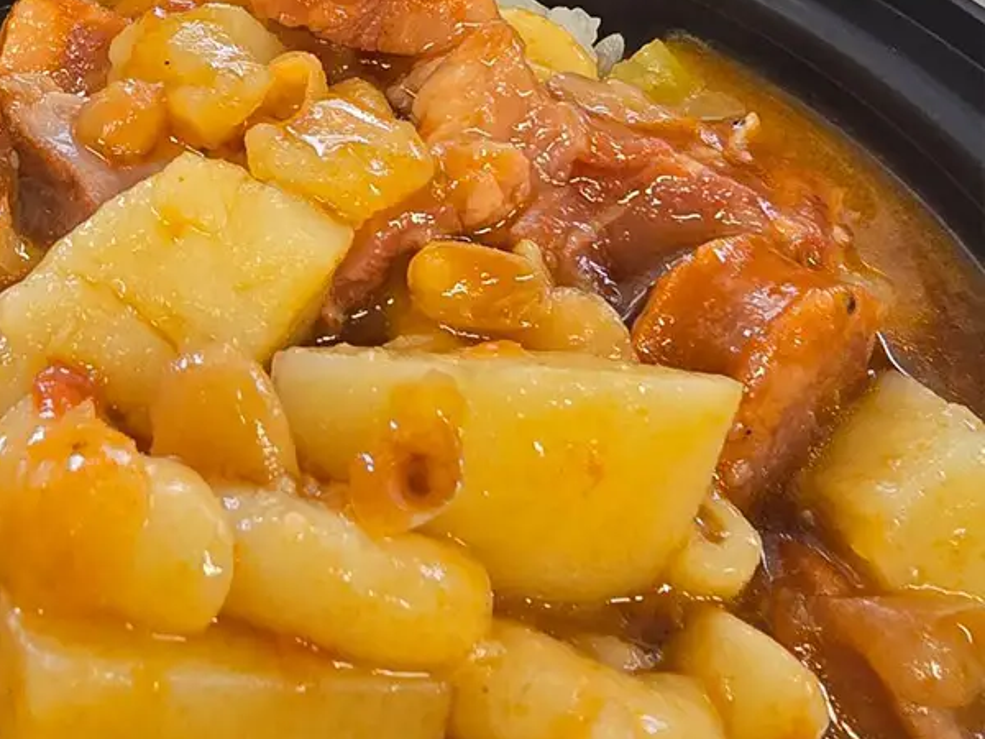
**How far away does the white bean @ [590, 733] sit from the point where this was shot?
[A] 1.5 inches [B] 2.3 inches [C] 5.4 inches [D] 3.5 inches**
C

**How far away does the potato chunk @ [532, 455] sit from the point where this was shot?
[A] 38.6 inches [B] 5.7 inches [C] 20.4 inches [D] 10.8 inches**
B

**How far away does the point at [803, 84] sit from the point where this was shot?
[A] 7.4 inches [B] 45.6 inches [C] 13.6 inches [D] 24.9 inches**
A

